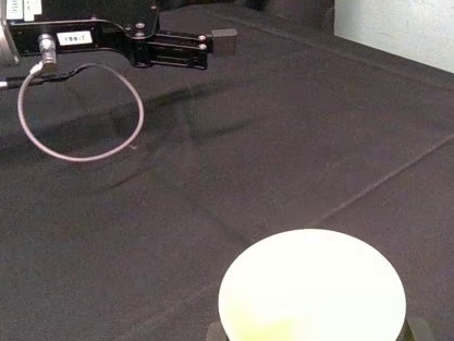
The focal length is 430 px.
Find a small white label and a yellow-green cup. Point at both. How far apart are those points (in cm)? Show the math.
Small white label: at (70, 37), depth ≈ 29.2 cm
Yellow-green cup: at (311, 301), depth ≈ 18.4 cm
Difference across the image ≈ 22.2 cm
Depth difference = 29.2 − 18.4 = 10.8 cm
Straight-line distance = √(difference across the image² + depth difference²) = √(22.2² + 10.8²) = 24.7 cm
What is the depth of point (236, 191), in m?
0.334
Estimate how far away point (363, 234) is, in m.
0.290
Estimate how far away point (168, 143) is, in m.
0.395
